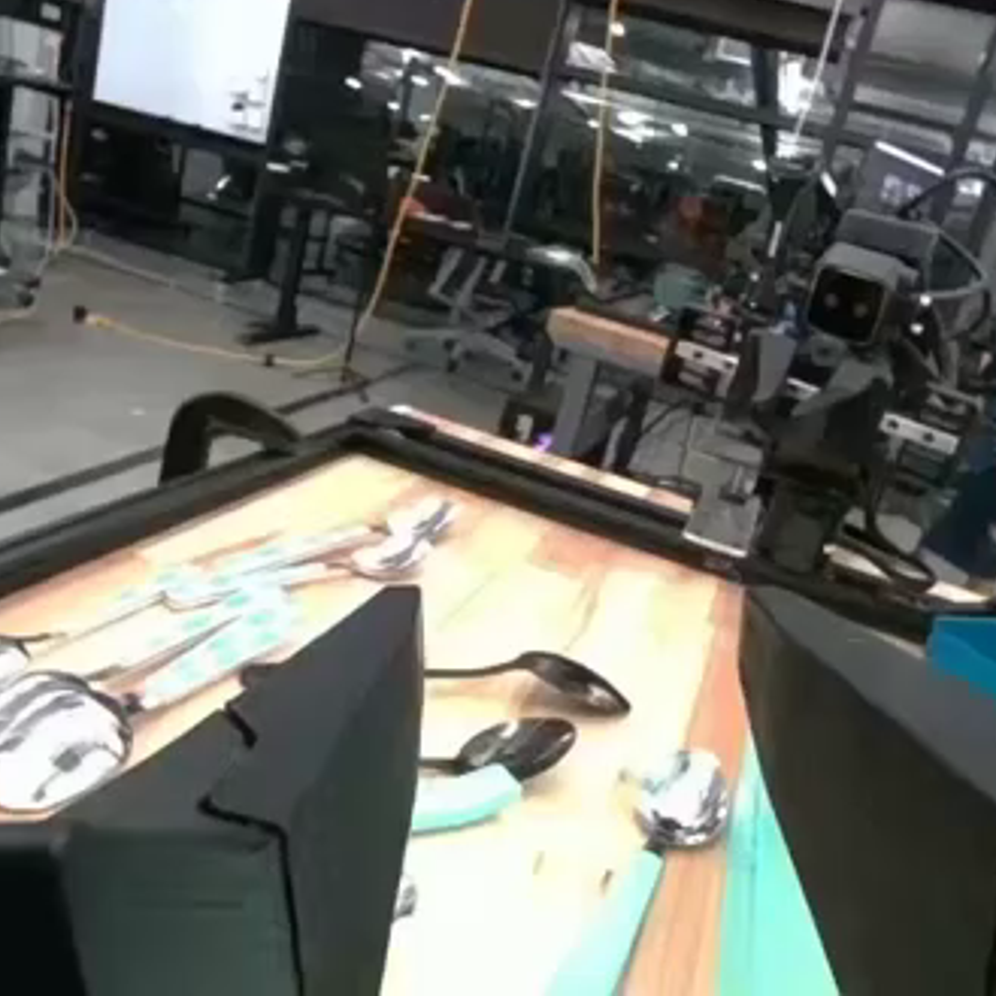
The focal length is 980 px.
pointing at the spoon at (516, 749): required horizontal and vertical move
left 2 mm, down 207 mm
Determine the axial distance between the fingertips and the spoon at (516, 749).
261 mm
